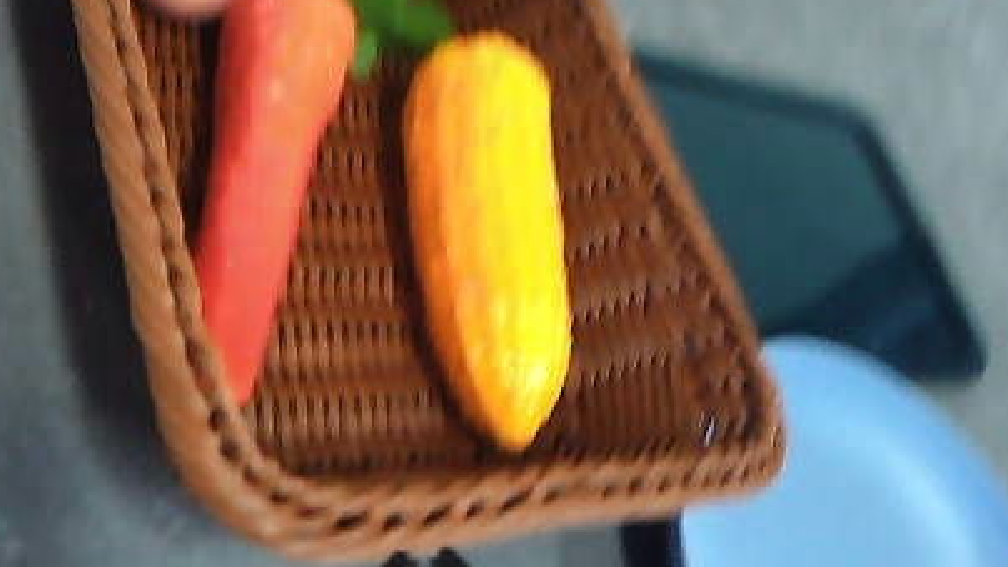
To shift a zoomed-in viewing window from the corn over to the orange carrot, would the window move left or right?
Left.
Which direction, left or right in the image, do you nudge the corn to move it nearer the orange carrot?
Left.
